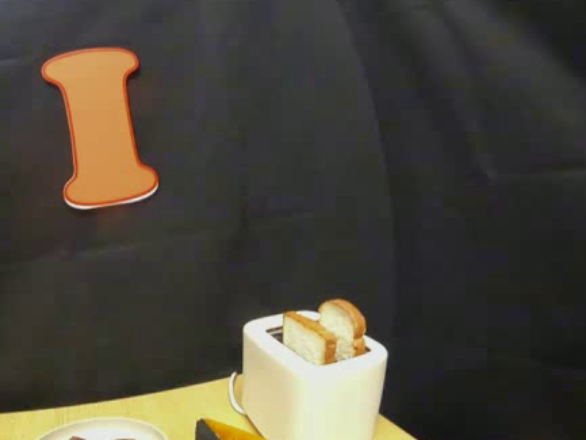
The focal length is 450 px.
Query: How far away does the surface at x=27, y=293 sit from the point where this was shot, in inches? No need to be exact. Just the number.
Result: 24
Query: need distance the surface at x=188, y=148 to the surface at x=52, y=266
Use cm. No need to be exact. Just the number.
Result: 33
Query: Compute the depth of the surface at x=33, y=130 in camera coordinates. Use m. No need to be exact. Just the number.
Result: 0.59
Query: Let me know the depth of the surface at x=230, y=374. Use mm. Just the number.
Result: 798
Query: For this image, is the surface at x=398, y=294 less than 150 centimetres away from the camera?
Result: Yes.
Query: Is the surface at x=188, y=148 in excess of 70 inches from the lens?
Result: No.
